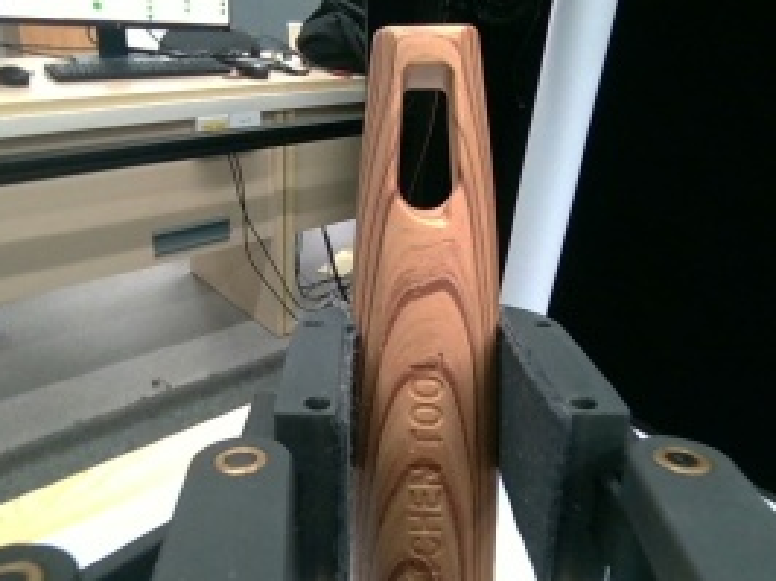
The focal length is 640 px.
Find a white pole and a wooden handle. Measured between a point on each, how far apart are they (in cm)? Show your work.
White pole: at (552, 135), depth ≈ 24.5 cm
Wooden handle: at (427, 354), depth ≈ 9.4 cm
Offset in the image plane ≈ 10.2 cm
Depth offset = 24.5 - 9.4 = 15.1 cm
Straight-line distance = √(offset in the image plane² + depth offset²) = √(10.2² + 15.1²) = 18.2 cm
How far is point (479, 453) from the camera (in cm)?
9.6
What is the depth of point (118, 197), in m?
1.377
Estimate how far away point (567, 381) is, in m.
0.081
